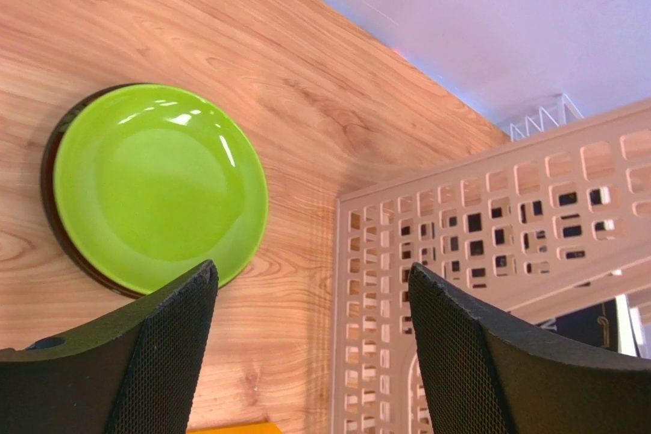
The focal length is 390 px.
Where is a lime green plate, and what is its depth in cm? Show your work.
Pixel: (158, 181)
Edge pixels: (42, 201), (264, 174)
Apparent size = √((264 - 42)² + (201 - 174)²) = 224 px
Physical size ≈ 15.5 cm
Depth = focal length × physical size / apparent size = 390 × 15.5 / 224 = 27.0 cm
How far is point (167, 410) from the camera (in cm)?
9.9
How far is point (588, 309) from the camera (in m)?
0.294
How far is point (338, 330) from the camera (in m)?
0.372
